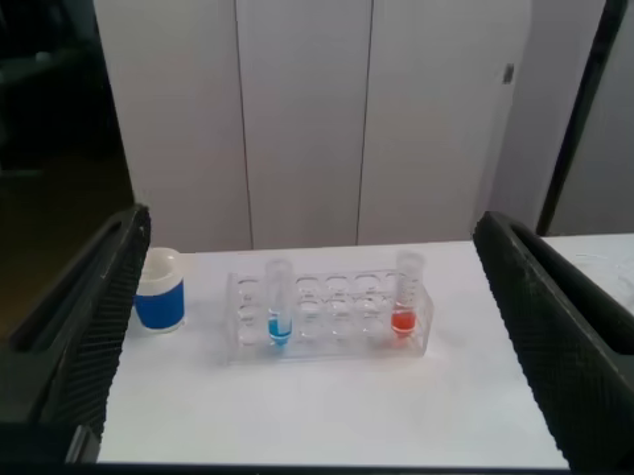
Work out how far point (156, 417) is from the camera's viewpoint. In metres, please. Close to 0.436 metres.
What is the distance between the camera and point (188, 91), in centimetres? Close to 122.2 centimetres.
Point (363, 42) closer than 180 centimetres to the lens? Yes.
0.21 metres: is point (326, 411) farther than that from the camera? Yes.
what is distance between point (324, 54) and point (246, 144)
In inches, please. About 14.9 inches apart.
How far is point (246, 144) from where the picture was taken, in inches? 56.4 inches, roughly.
